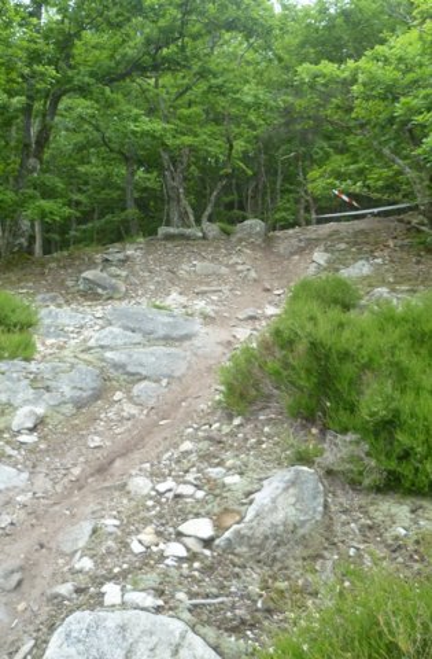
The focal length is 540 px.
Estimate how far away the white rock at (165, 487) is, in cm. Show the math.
Edge pixels: (155, 491), (176, 482)
Actual size ≈ 17.4 cm
Apparent size = √((176 − 155)² + (491 − 482)²) = 23 px
Distance from the camera = focal length × actual size / apparent size = 540 × 17.4 / 23 = 408.5 cm
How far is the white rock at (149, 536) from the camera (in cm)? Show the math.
Edge pixels: (143, 530), (156, 545)
Actual size ≈ 13.5 cm
Apparent size = √((156 − 143)² + (545 − 530)²) = 20 px
Distance from the camera = focal length × actual size / apparent size = 540 × 13.5 / 20 = 364.5 cm
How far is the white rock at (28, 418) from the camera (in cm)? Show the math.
Edge pixels: (12, 418), (43, 417)
Actual size ≈ 30.7 cm
Apparent size = √((43 − 12)² + (418 − 417)²) = 31 px
Distance from the camera = focal length × actual size / apparent size = 540 × 30.7 / 31 = 534.8 cm
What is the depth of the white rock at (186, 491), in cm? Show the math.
Edge pixels: (175, 490), (196, 491)
Actual size ≈ 16.1 cm
Apparent size = √((196 − 175)² + (491 − 490)²) = 21 px
Distance from the camera = focal length × actual size / apparent size = 540 × 16.1 / 21 = 414.0 cm
